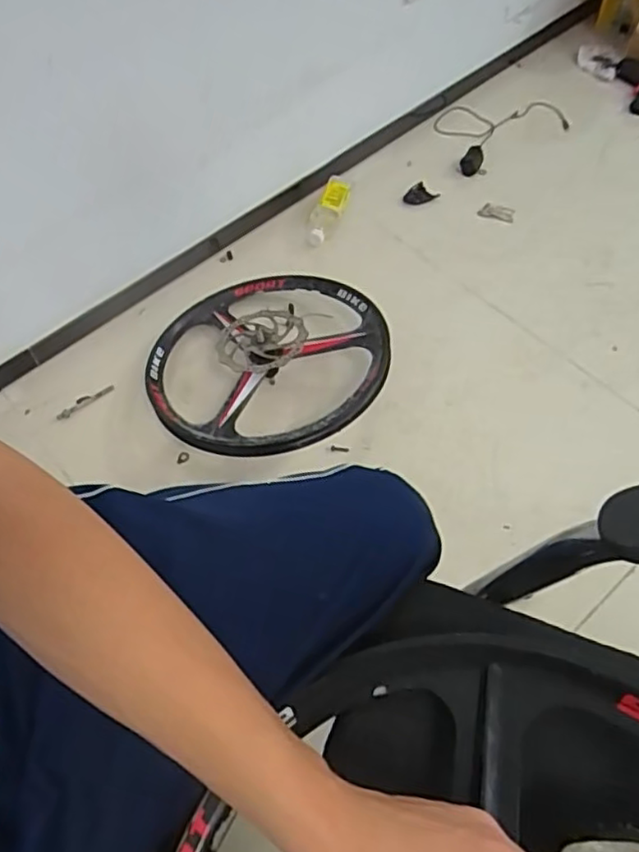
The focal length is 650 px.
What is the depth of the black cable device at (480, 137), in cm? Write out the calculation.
Edges: (457, 167), (565, 115)
Actual size ≈ 27.4 cm
Size in pixels = √((565 − 457)² + (167 − 115)²) = 120 px
Distance from the camera = focal length × actual size / size in pixels = 650 × 27.4 / 120 = 148.4 cm
